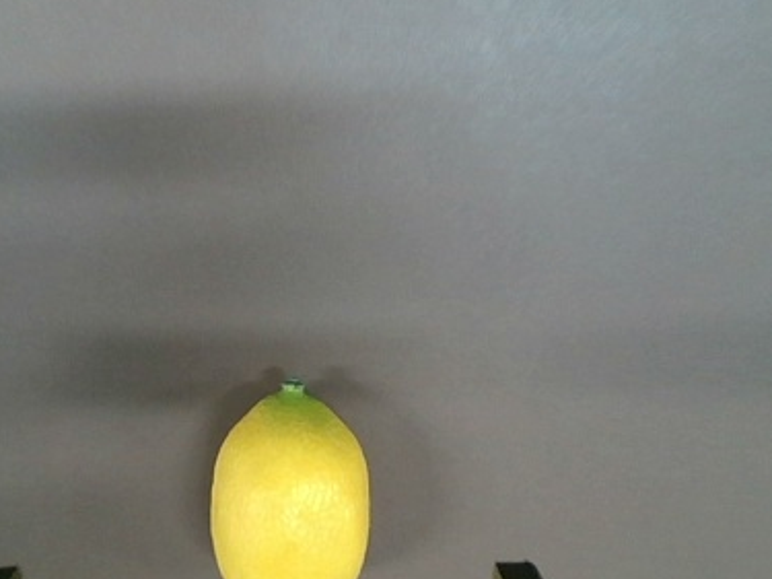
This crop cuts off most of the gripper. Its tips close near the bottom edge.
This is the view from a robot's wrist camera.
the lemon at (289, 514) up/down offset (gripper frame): 3.3cm down
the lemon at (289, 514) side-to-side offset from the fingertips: 0.3cm to the right
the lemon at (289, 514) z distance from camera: 27.8cm
